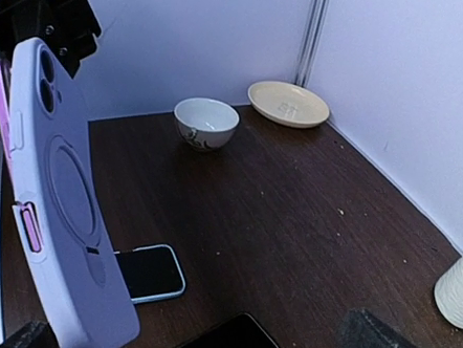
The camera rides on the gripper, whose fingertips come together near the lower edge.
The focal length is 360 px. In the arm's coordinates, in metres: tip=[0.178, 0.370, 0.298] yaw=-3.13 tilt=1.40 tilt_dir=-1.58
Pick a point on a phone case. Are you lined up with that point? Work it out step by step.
Phone case: pixel (62, 214)
Going straight down, the gripper lands: below the picture
Offset right in the picture ≈ -0.053 m
Offset up in the picture ≈ 0.050 m
Picture right, in the arm's axes = (cos(yaw), sin(yaw)) = (cos(-3.13), sin(-3.13)) = (-1.000, -0.012)
Picture up, in the arm's axes = (-sin(yaw), cos(yaw)) = (0.012, -1.000)
Move = offset right * picture right + offset up * picture up = -0.053 * (-1.000, -0.012) + 0.050 * (0.012, -1.000) = (0.054, -0.049) m
Target = tip + move = (0.178, 0.370) + (0.054, -0.049) = (0.232, 0.321) m
Distance to move = sqrt(0.054^2 + (-0.049)^2) = 0.073 m
Lined up (within 0.02 m)? 0.073 >= 0.02, so no
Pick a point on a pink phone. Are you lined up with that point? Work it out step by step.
Pink phone: pixel (3, 115)
Going straight down, the gripper lands: below the picture
Offset right in the picture ≈ -0.085 m
Offset up in the picture ≈ 0.074 m
Picture right, in the arm's axes = (cos(yaw), sin(yaw)) = (cos(-3.13), sin(-3.13)) = (-1.000, -0.012)
Picture up, in the arm's axes = (-sin(yaw), cos(yaw)) = (0.012, -1.000)
Move = offset right * picture right + offset up * picture up = -0.085 * (-1.000, -0.012) + 0.074 * (0.012, -1.000) = (0.086, -0.073) m
Target = tip + move = (0.178, 0.370) + (0.086, -0.073) = (0.264, 0.297) m
Distance to move = sqrt(0.086^2 + (-0.073)^2) = 0.113 m
Lined up (within 0.02 m)? 0.113 >= 0.02, so no
